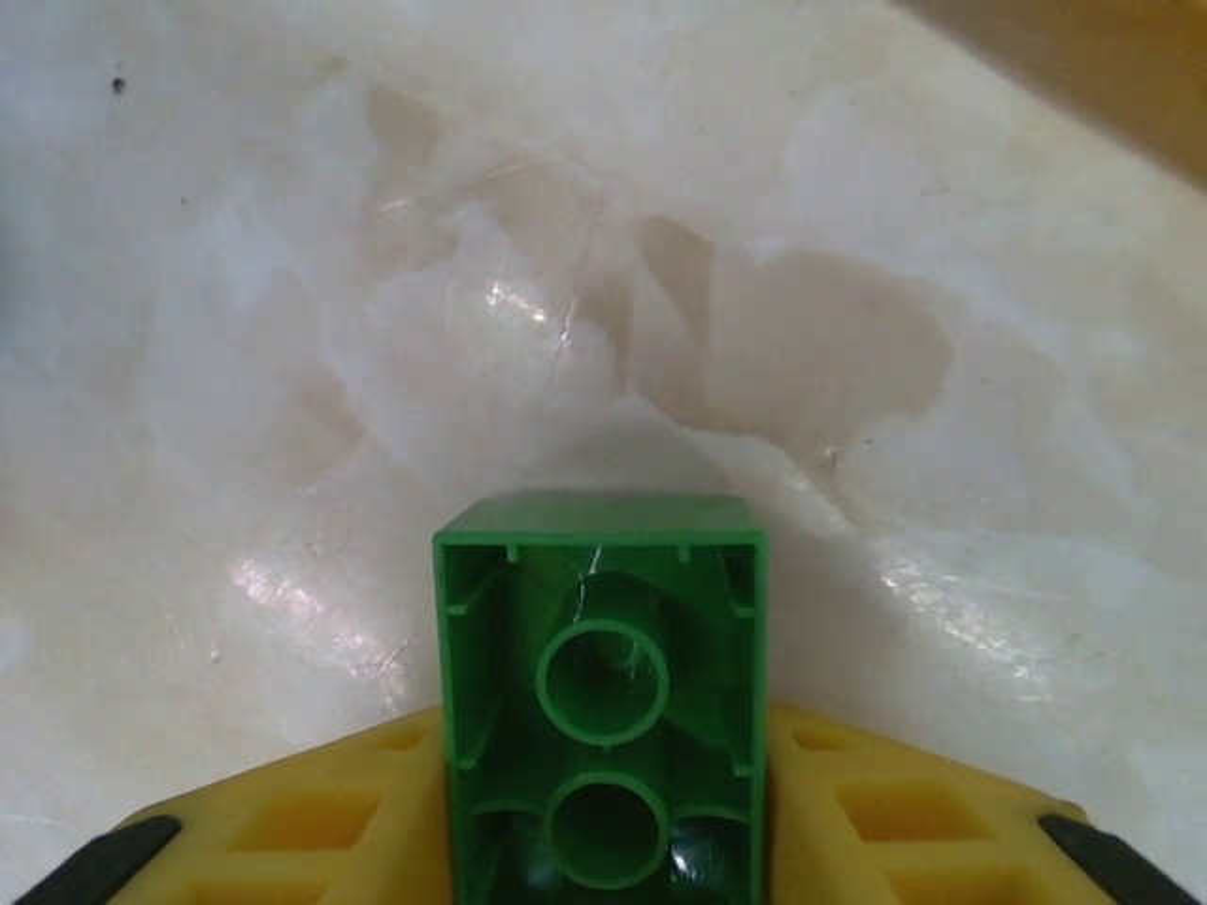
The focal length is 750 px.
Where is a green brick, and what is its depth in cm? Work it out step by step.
Pixel: (606, 617)
Edges: (446, 699), (766, 699)
Size in pixels = 766 − 446 = 320 px
Physical size ≈ 3.2 cm
Distance = focal length × physical size ÷ size in pixels = 750 × 3.2 ÷ 320 = 7.5 cm
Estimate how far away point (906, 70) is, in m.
0.083
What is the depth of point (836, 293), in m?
0.087
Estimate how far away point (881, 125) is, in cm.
8.4
